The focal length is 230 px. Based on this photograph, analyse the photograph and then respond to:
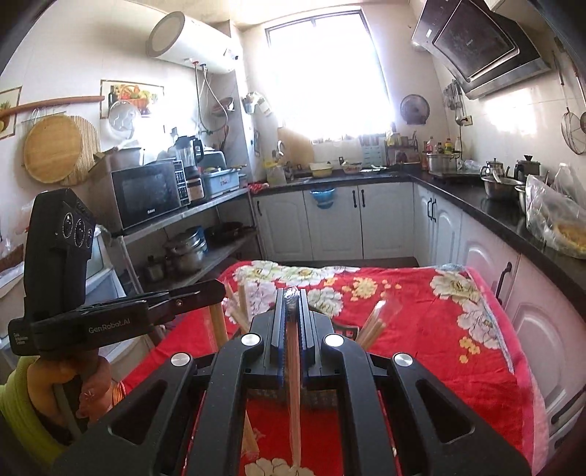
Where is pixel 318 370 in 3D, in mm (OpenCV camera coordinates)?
(9, 44, 68)

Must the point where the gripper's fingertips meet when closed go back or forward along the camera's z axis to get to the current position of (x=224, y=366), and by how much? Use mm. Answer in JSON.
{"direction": "back", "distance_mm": 66}

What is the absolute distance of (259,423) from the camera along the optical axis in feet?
0.815

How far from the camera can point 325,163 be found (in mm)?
2004

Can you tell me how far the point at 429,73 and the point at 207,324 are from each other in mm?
2500

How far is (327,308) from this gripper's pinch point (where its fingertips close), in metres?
0.381

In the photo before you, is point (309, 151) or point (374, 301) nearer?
point (374, 301)

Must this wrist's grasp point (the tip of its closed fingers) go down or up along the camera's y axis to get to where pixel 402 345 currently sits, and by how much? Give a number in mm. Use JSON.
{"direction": "down", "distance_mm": 152}

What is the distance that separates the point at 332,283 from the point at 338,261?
1262 mm

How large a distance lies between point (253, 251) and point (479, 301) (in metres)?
1.703

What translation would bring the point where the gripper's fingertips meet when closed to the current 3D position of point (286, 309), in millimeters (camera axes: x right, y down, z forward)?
(-3, -3, -23)

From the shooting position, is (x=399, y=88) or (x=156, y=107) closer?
(x=156, y=107)

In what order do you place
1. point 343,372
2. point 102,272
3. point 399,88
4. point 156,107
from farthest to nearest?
1. point 399,88
2. point 156,107
3. point 102,272
4. point 343,372

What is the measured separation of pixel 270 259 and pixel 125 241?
133.2 cm

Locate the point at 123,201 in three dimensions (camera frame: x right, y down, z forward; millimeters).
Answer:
(-717, -167, 752)

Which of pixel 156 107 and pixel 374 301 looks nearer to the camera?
pixel 374 301

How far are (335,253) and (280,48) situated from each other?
226.7cm

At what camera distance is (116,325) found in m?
0.079

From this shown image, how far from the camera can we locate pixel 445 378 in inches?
9.35

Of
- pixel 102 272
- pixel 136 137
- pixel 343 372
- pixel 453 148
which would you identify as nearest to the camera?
pixel 343 372

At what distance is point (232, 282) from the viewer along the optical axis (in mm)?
650

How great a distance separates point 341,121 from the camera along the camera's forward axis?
190.9cm

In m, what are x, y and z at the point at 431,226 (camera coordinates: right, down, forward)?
(0.783, -0.080, 1.081)

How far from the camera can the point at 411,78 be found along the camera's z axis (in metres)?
1.468

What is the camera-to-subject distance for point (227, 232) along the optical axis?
1607mm

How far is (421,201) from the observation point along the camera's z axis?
49.35 inches

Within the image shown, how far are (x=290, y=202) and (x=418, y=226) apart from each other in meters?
0.961
